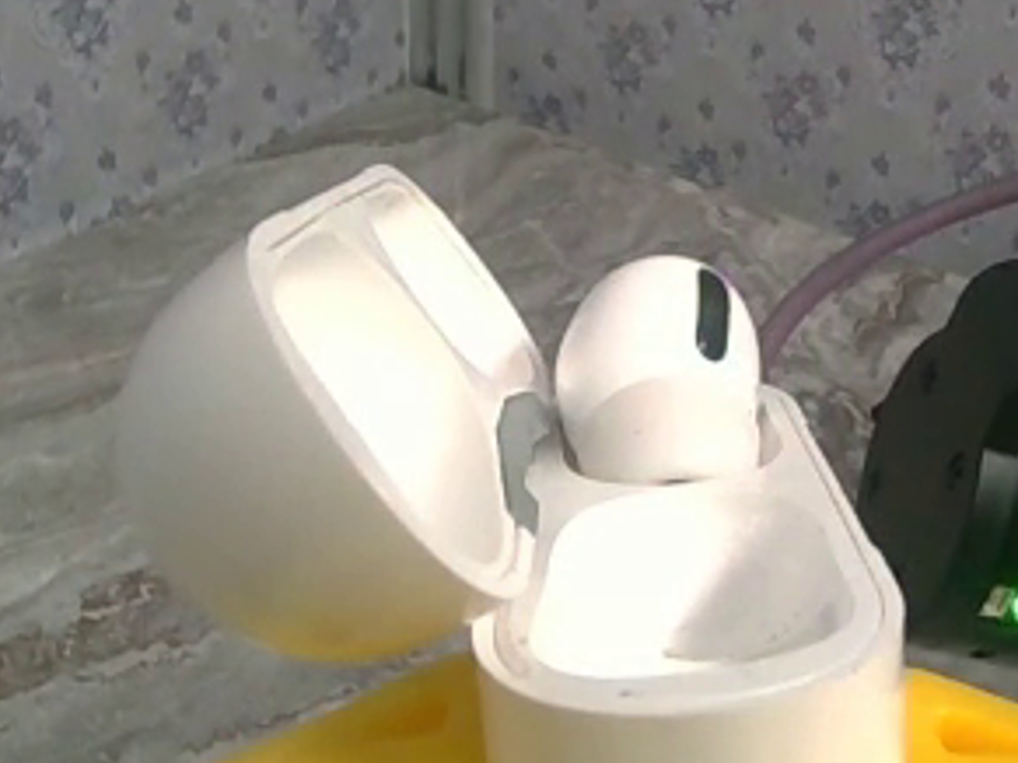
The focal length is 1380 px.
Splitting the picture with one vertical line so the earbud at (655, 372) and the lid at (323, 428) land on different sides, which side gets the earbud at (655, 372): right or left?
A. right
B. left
A. right
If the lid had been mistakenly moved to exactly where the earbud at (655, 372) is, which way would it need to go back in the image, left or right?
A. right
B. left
B. left
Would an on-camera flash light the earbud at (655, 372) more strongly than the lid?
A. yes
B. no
B. no
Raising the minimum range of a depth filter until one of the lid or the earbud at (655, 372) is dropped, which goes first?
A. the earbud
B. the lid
B. the lid
